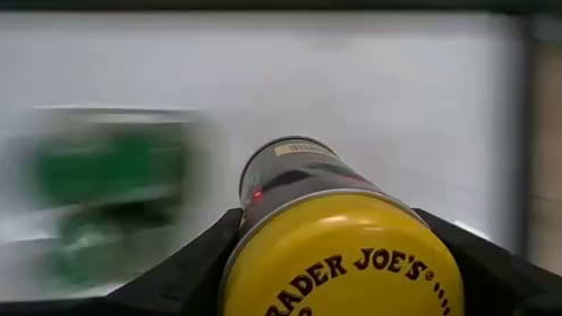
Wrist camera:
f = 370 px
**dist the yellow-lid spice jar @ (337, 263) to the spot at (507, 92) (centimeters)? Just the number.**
27.4

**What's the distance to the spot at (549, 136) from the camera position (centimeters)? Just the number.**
26.2

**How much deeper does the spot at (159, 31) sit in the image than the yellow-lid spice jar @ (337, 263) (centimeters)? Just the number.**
27.1

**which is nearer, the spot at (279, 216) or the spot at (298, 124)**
spot at (279, 216)

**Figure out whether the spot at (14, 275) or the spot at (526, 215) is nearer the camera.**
spot at (526, 215)

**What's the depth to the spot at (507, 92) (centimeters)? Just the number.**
27.7

